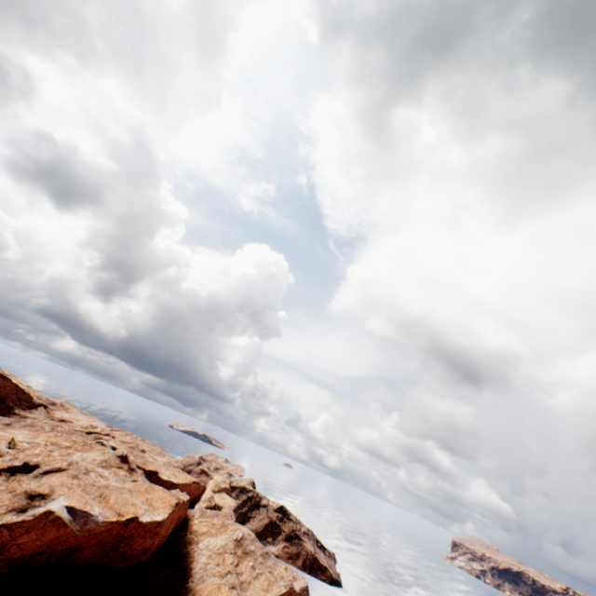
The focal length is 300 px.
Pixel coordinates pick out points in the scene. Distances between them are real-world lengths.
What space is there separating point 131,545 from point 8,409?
45.7 m

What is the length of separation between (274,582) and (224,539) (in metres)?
12.7

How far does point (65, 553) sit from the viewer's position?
32031 millimetres

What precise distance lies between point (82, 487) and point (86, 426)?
141 ft

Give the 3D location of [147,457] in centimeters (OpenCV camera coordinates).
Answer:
(-3873, 4113, 7675)

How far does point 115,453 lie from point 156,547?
64.6 ft

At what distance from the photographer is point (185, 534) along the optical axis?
55125mm

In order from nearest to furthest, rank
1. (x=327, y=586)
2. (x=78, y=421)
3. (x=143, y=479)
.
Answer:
(x=143, y=479) → (x=327, y=586) → (x=78, y=421)

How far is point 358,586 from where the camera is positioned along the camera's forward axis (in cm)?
7775

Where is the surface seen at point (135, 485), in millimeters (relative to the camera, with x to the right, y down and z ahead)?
(-24982, 28848, 45812)

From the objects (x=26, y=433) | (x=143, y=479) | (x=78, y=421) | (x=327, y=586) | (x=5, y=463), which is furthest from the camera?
(x=78, y=421)

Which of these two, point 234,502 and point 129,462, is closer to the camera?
point 129,462

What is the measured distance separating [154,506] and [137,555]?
17.8ft

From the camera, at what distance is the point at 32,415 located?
216ft

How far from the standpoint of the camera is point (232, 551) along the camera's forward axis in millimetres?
50844

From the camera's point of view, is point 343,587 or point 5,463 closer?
point 5,463

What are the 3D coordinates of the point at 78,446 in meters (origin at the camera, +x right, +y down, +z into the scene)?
(-41.10, 27.83, 55.84)

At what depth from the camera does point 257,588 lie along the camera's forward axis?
144 ft

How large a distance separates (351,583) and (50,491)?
81251 millimetres

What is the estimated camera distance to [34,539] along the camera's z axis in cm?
2791

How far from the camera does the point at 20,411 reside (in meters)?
63.7

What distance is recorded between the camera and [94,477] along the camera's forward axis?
142 ft
